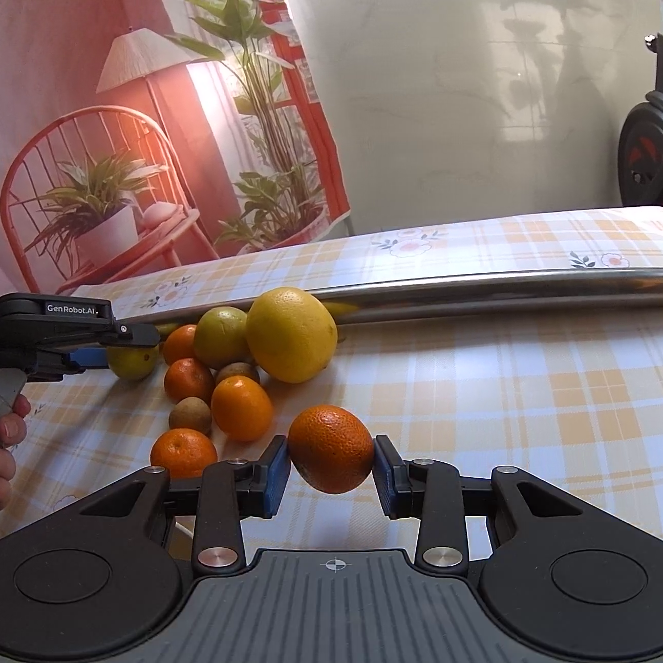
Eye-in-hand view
Taking the orange mandarin as reference, the long steel tube appears on the right side in the photo.
To place the green fruit at [131, 364] at the large yellow citrus, the robot would have to move it horizontally to the right in the image.
Along the camera's depth axis, the orange mandarin relative to the large yellow citrus is closer.
Toward the orange mandarin, the long steel tube must move in the image in this vertical direction: down.
Vertical direction in the photo, the orange mandarin to the large yellow citrus: up.
the depth move for the orange mandarin to reach the green fruit at [131, 364], relative to the camera, is farther
the orange mandarin is the destination; in depth from the camera, the long steel tube goes closer
